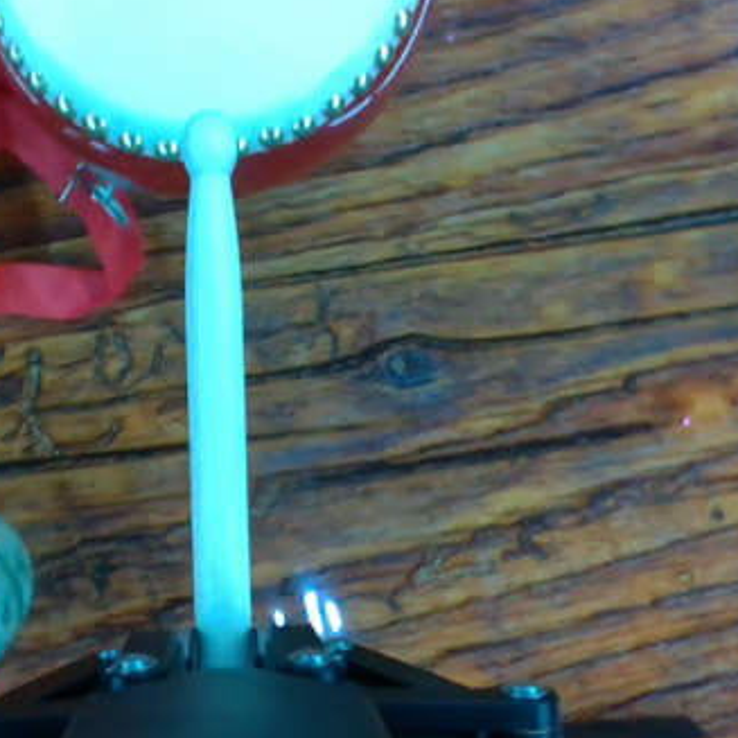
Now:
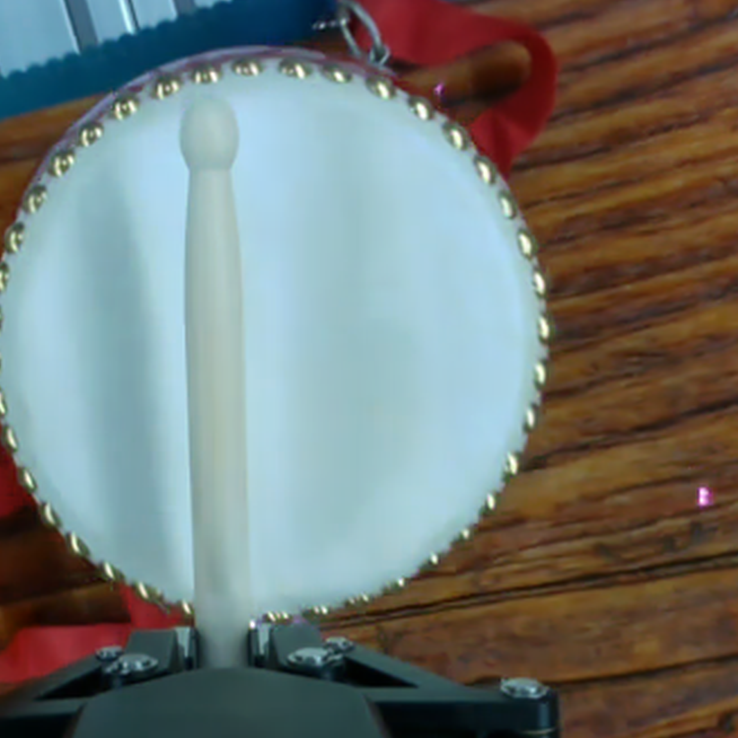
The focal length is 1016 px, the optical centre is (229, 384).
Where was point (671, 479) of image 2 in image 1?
[578, 154]
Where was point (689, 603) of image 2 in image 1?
[594, 270]
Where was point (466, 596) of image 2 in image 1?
[393, 259]
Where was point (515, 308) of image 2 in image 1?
out of view
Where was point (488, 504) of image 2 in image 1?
[381, 56]
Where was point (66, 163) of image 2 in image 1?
out of view
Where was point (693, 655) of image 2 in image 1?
[598, 319]
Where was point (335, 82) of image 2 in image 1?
out of view
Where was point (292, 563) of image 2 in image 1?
[214, 97]
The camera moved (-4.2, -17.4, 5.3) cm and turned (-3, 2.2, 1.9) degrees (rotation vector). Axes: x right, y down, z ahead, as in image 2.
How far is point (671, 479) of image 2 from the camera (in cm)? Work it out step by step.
Same point in image 1: (578, 154)
Lens distortion: small
Corrected for the turn = (578, 154) rotated by (3, -2.2, -1.9) degrees = (531, 90)
Disparity in y = 90 − 479 = -389 px
Pixels from centre = 90 − 384 = -294 px
Depth = (focal length × move down − pixels from centre × move ahead) / disparity = (1016 × (-17.4) − (-294) × 5.3) / (-389) = (-17678.4 − (-1558.2)) / (-389) = -16120.2 / (-389) = 41.4 cm
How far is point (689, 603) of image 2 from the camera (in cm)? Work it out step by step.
Same point in image 1: (594, 270)
Lens distortion: small
Corrected for the turn = (594, 270) rotated by (3, -2.2, -1.9) degrees = (548, 206)
Disparity in y = 206 − 603 = -397 px
Pixels from centre = 206 − 384 = -178 px
Depth = (focal length × move down − pixels from centre × move ahead) / disparity = (1016 × (-17.4) − (-178) × 5.3) / (-397) = (-17678.4 − (-943.4)) / (-397) = -16735 / (-397) = 42.2 cm
